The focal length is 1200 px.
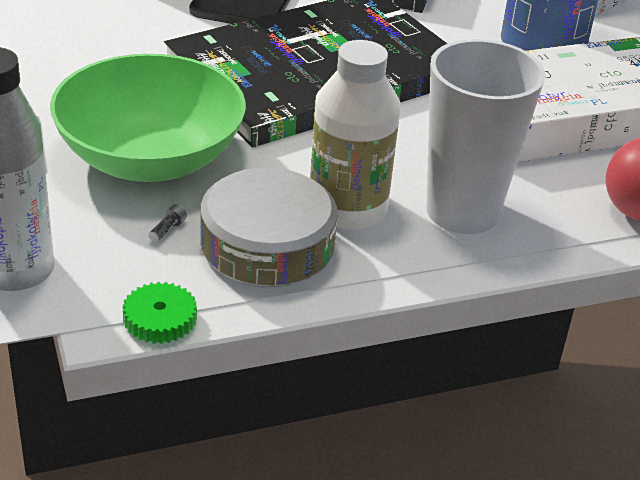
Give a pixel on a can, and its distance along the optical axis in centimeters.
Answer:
(268, 227), 72.2 centimeters

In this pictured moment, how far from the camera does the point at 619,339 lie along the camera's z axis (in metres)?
2.035

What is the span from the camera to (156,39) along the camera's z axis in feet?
3.147

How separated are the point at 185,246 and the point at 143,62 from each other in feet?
0.552

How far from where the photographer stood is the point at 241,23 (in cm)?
95.2

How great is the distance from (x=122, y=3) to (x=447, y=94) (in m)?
0.387

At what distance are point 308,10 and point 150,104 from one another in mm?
185

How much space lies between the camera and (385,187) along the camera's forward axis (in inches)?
30.50

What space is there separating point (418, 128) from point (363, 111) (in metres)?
0.158

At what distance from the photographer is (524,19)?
943 millimetres

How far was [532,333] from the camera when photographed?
1.890 metres

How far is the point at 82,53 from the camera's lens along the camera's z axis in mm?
935

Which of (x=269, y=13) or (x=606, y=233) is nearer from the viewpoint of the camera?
(x=606, y=233)

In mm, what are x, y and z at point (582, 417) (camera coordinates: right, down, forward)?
(415, 280, 1889)

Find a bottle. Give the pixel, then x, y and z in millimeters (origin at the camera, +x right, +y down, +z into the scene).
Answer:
[356,135], at (22, -64, 736)

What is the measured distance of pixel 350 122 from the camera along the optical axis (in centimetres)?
73.1

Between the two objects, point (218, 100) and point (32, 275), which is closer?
point (32, 275)

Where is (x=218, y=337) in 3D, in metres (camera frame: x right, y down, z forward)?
(-0.059, 0.057, 0.698)

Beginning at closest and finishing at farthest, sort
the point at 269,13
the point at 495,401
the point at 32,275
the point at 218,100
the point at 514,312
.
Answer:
the point at 32,275
the point at 514,312
the point at 218,100
the point at 269,13
the point at 495,401
